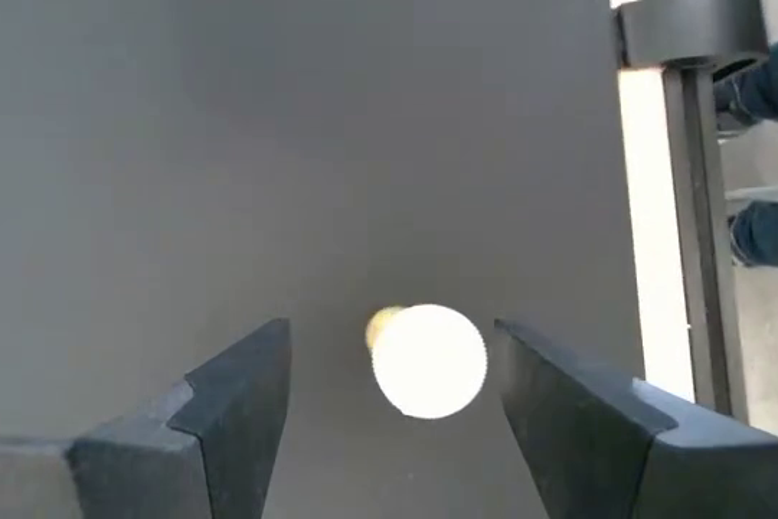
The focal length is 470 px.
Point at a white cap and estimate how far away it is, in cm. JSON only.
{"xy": [428, 345], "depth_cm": 11.3}
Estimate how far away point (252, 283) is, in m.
0.17
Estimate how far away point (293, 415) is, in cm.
16.8
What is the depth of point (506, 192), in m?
0.18
